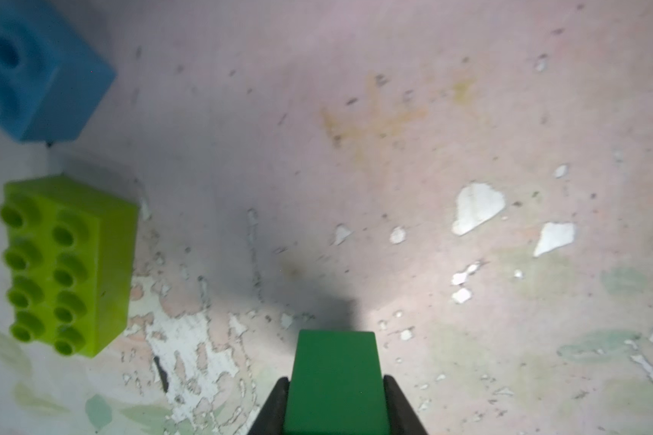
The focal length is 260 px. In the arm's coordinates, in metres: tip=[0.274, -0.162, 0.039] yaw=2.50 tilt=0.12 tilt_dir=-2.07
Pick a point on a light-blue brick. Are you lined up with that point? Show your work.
Light-blue brick: pixel (37, 69)
Where the gripper would land: (336, 328)
Offset right in the picture ≈ -0.084 m
Offset up in the picture ≈ 0.097 m
Picture right, in the arm's axes = (cos(yaw), sin(yaw)) = (cos(2.50), sin(2.50)) = (-0.801, 0.598)
Picture up, in the arm's axes = (-sin(yaw), cos(yaw)) = (-0.598, -0.801)
Move = offset right × picture right + offset up × picture up = -0.084 × (-0.801, 0.598) + 0.097 × (-0.598, -0.801) = (0.009, -0.128) m
New position = tip + move = (0.274, -0.162) + (0.009, -0.128) = (0.283, -0.290) m
Distance to move = √(0.009² + (-0.128)²) = 0.128 m
Lined up (within 0.02 m)? 0.128 ≥ 0.02, so no
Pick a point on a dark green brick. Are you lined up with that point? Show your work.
Dark green brick: pixel (336, 357)
Where the gripper would land: (336, 328)
Offset right in the picture ≈ 0.000 m
Offset up in the picture ≈ 0.010 m (measured parallel to the ground, though from here the point appears below the landing spot)
Picture right, in the arm's axes = (cos(yaw), sin(yaw)) = (cos(2.50), sin(2.50)) = (-0.801, 0.598)
Picture up, in the arm's axes = (-sin(yaw), cos(yaw)) = (-0.598, -0.801)
Move = offset right × picture right + offset up × picture up = 0.000 × (-0.801, 0.598) + 0.010 × (-0.598, -0.801) = (-0.006, -0.008) m
New position = tip + move = (0.274, -0.162) + (-0.006, -0.008) = (0.268, -0.170) m
Distance to move = √((-0.006)² + (-0.008)²) = 0.010 m
Lined up (within 0.02 m)? 0.010 < 0.02, so yes
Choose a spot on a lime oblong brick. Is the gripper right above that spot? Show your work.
Lime oblong brick: pixel (69, 267)
Where the gripper would land: (336, 328)
Offset right in the picture ≈ -0.095 m
Offset up in the picture ≈ 0.040 m
Picture right, in the arm's axes = (cos(yaw), sin(yaw)) = (cos(2.50), sin(2.50)) = (-0.801, 0.598)
Picture up, in the arm's axes = (-sin(yaw), cos(yaw)) = (-0.598, -0.801)
Move = offset right × picture right + offset up × picture up = -0.095 × (-0.801, 0.598) + 0.040 × (-0.598, -0.801) = (0.052, -0.089) m
New position = tip + move = (0.274, -0.162) + (0.052, -0.089) = (0.326, -0.251) m
Distance to move = √(0.052² + (-0.089)²) = 0.103 m
Lined up (within 0.02 m)? 0.103 ≥ 0.02, so no
